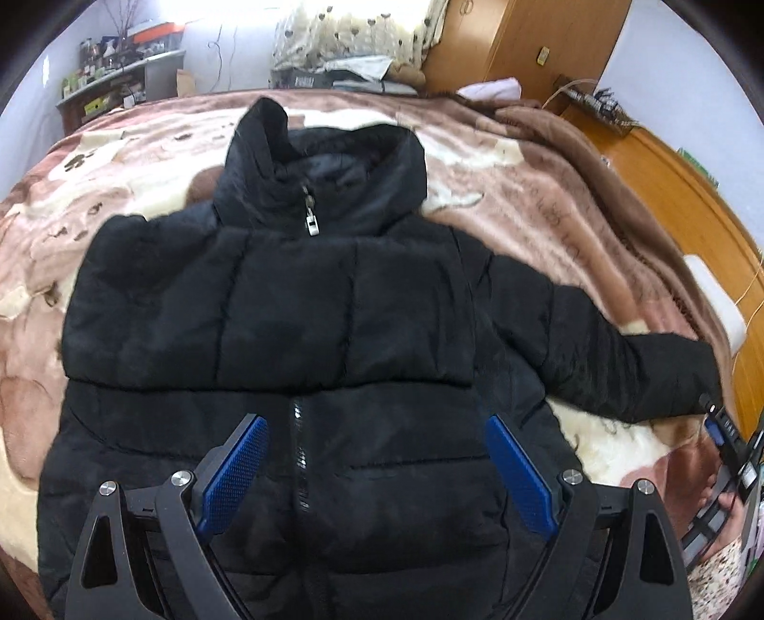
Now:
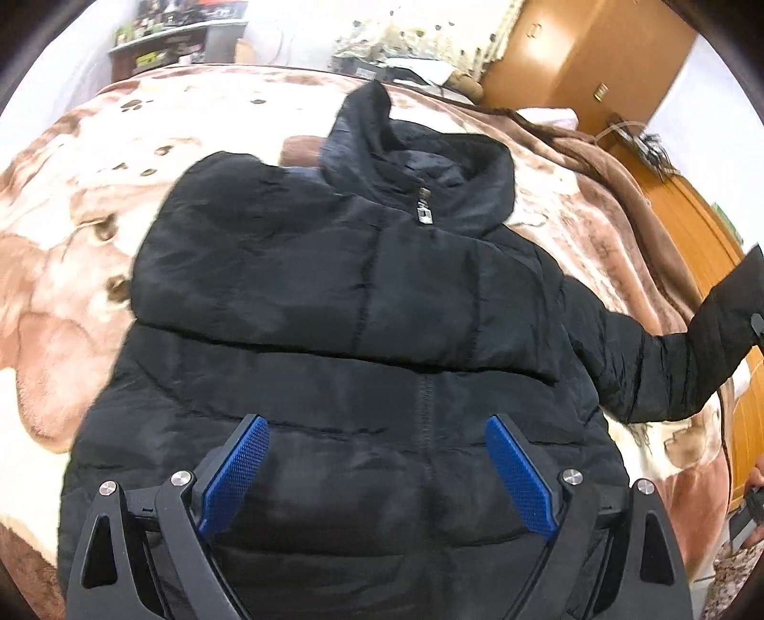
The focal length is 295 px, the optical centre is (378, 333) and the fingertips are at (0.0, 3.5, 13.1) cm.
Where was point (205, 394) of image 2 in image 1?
[116, 433]
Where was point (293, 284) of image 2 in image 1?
[164, 329]
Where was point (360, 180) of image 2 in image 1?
[244, 206]
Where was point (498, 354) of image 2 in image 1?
[376, 365]
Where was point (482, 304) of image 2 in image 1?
[356, 312]
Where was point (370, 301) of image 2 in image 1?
[225, 332]
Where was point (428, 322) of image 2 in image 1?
[289, 343]
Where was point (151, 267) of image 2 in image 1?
[71, 332]
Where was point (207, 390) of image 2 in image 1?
[117, 430]
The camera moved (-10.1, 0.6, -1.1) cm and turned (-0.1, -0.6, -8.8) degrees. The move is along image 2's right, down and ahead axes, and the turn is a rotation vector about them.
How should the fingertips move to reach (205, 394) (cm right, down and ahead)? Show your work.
In image 1: (116, 433)
Lens distortion: too large to triangulate
Depth: about 15.7 cm
Right of the camera: about -10.8 cm
Down from the camera: about 3.8 cm
Offset = (right, down, depth) - fingertips = (-10.8, 3.8, 15.7) - (0.0, 3.5, 13.1) = (-10.8, 0.3, 2.6) cm
Between the fingers? no
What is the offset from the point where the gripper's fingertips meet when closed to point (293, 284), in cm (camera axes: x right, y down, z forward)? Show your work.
In image 1: (164, 329)
Lens distortion: too large to triangulate
Depth: about 19.7 cm
Right of the camera: about -5.9 cm
Down from the camera: about -3.4 cm
Offset = (right, down, depth) - fingertips = (-5.9, -3.4, 19.7) - (0.0, 3.5, 13.1) = (-5.9, -6.9, 6.6) cm
Between the fingers? no
